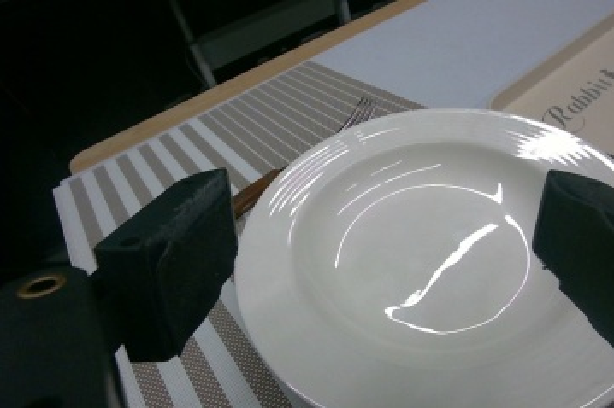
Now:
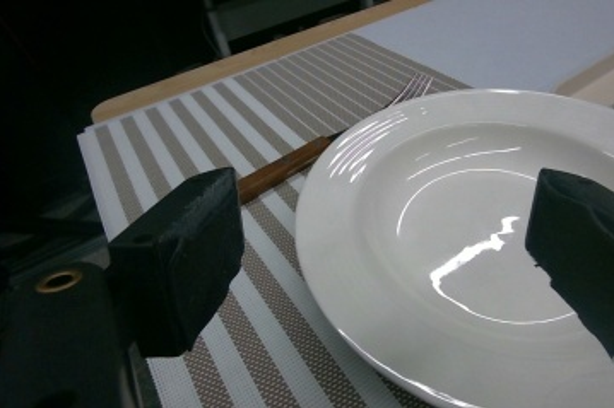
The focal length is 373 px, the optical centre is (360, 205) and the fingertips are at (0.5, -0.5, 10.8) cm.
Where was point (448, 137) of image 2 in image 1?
[388, 159]
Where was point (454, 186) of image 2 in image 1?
[396, 206]
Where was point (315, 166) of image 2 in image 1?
[257, 204]
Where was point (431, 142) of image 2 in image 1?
[372, 165]
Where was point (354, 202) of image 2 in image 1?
[294, 235]
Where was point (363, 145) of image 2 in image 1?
[307, 175]
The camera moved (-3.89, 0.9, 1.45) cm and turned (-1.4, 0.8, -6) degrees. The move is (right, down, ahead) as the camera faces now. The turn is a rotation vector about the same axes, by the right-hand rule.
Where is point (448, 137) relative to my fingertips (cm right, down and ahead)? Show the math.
In image 1: (388, 159)
Lens distortion: small
Without the rotation = (388, 159) rotated by (1.4, -0.8, 6) degrees = (388, 153)
Parallax in x = 388 - 448 = -60 px
Pixels from centre = 388 - 360 = 28 px
Depth = (focal length * move right - pixels from centre * move ahead) / parallax = (373 * (-3.89) - 28 * 1.45) / (-60) = (-1450.97 - 40.6) / (-60) = -1491.57 / (-60) = 24.9 cm
Right of the camera = (x - centre x) * depth / focal length = (448 - 360) * 24.9 / 373 = 5.9 cm
Down from the camera = (y - centre y) * depth / focal length = (137 - 205) * 24.9 / 373 = -4.5 cm
From the fingertips = (right, down, depth) - fingertips = (5.9, -4.5, 24.9) - (0.5, -0.5, 10.8) = (5.4, -4.0, 14.1) cm
Between the fingers? no
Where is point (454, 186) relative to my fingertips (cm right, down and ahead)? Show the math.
In image 1: (396, 206)
Lens distortion: small
Without the rotation = (396, 206) rotated by (1.4, -0.8, 6) degrees = (391, 200)
Parallax in x = 391 - 454 = -63 px
Pixels from centre = 391 - 360 = 31 px
Depth = (focal length * move right - pixels from centre * move ahead) / parallax = (373 * (-3.89) - 31 * 1.45) / (-63) = (-1450.97 - 44.95) / (-63) = -1495.92 / (-63) = 23.7 cm
Right of the camera = (x - centre x) * depth / focal length = (454 - 360) * 23.7 / 373 = 6.0 cm
Down from the camera = (y - centre y) * depth / focal length = (186 - 205) * 23.7 / 373 = -1.2 cm
From the fingertips = (right, down, depth) - fingertips = (6.0, -1.2, 23.7) - (0.5, -0.5, 10.8) = (5.5, -0.7, 12.9) cm
Between the fingers? no
